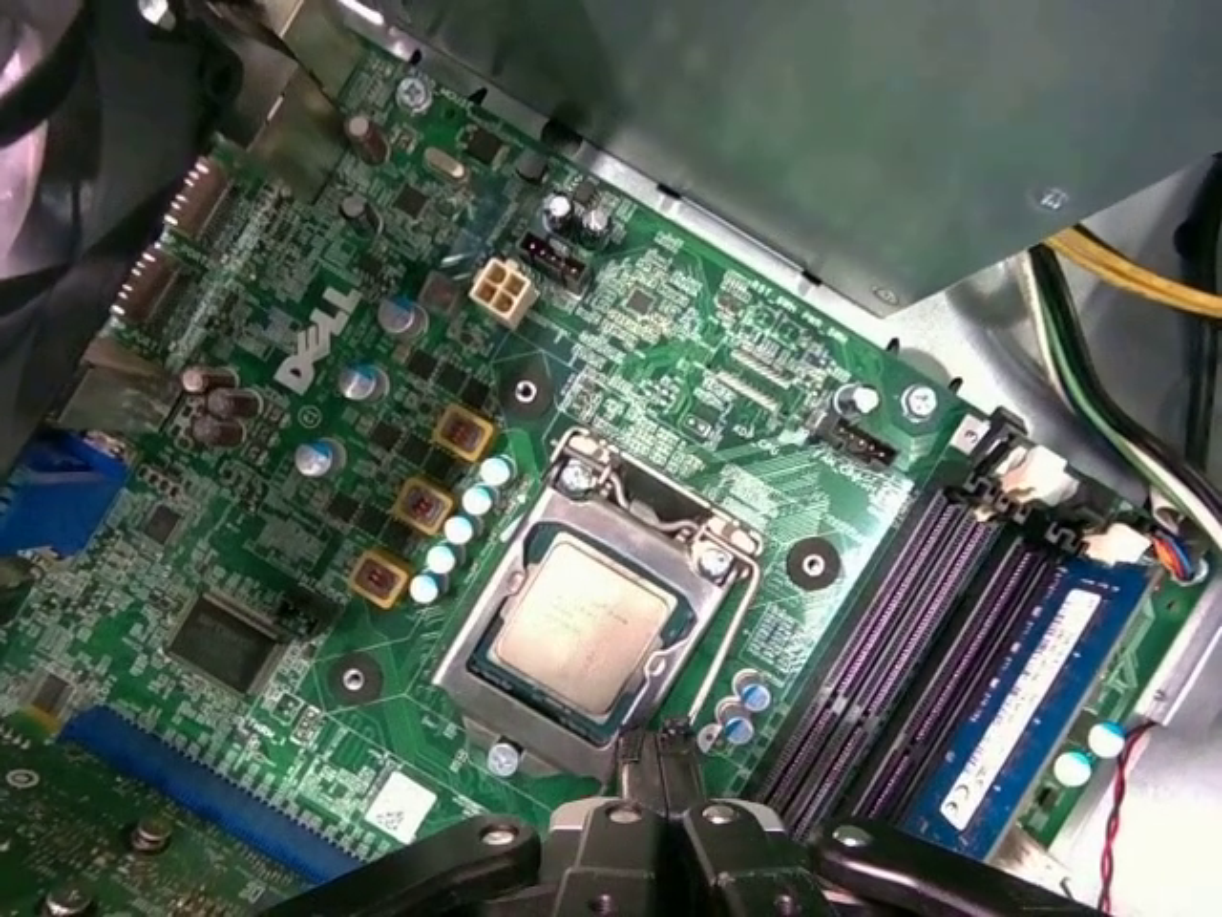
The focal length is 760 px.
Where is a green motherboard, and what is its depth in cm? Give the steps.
Position in the image: (663, 352)
Edges: (283, 813), (645, 208)
Span in the image = √((645 − 283)² + (813 − 208)²) = 705 px
Physical span ≈ 16.0 cm
Depth = focal length × physical span / span in the image = 760 × 16.0 / 705 = 17.2 cm
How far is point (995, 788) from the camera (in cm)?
14.5
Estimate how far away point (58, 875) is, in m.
0.127
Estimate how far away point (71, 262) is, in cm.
11.4
